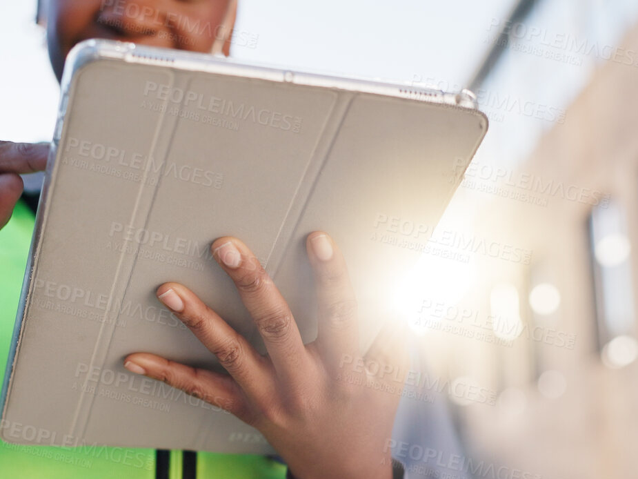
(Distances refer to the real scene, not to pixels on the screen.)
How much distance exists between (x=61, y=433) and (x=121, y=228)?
0.40m

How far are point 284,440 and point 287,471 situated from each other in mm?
154

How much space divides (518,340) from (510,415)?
1545mm

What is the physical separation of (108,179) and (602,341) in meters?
13.3

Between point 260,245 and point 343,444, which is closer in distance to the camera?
point 260,245

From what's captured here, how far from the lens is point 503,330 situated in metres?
17.3

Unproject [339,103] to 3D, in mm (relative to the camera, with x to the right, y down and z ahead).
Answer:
(20, -147, 923)

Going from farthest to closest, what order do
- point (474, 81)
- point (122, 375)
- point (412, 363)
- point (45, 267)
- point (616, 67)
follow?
point (474, 81), point (616, 67), point (412, 363), point (122, 375), point (45, 267)

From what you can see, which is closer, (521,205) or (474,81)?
(521,205)

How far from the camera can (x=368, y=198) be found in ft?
3.45

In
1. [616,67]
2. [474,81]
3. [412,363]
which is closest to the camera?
[412,363]

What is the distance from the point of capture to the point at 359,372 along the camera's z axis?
1205 millimetres

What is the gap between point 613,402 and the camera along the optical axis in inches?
494

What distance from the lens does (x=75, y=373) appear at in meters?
1.11

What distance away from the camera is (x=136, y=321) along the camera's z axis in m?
1.08

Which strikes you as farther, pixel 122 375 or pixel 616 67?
pixel 616 67

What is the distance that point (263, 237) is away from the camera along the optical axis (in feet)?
3.41

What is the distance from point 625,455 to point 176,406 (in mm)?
12171

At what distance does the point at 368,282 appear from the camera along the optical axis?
45.7 inches

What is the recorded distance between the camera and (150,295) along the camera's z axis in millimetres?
1048

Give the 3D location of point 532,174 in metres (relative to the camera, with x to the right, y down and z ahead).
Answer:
(3.87, -1.19, 16.33)

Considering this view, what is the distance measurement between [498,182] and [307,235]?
698 inches

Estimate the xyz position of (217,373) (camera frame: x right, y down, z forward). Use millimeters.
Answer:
(-143, 190, 1172)
